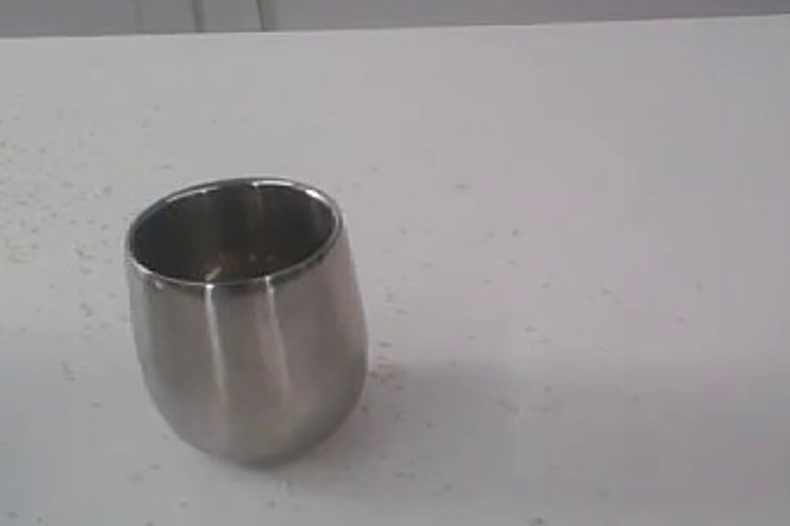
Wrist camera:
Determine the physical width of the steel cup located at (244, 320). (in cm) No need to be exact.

About 7 centimeters.

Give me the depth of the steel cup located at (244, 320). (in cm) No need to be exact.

About 35 centimeters.

